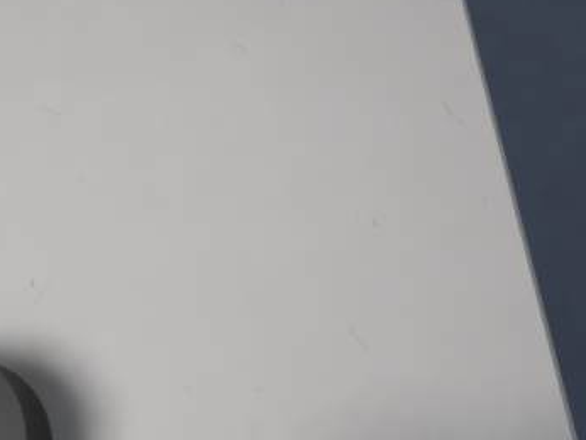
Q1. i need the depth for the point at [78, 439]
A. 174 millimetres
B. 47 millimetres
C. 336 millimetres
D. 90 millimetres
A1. A

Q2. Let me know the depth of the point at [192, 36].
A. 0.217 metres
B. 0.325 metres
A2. A

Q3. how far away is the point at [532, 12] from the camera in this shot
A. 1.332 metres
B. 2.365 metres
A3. A

